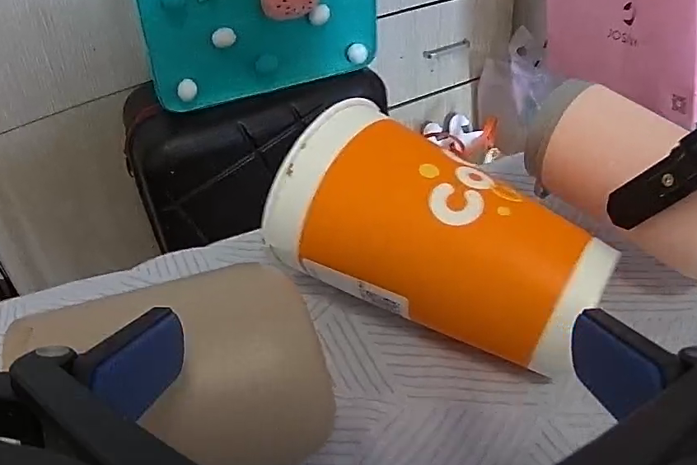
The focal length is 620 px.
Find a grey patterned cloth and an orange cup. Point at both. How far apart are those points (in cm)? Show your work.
Grey patterned cloth: at (427, 407), depth ≈ 23.4 cm
Orange cup: at (371, 209), depth ≈ 24.1 cm
Gap across the image ≈ 8.3 cm
Depth gap = 24.1 - 23.4 = 0.7 cm
Straight-line distance = sqrt(gap across the image^2 + depth gap^2) = sqrt(8.3^2 + 0.7^2) = 8.3 cm
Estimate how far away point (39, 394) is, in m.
0.077
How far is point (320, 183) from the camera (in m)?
0.248
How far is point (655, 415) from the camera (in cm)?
7.4
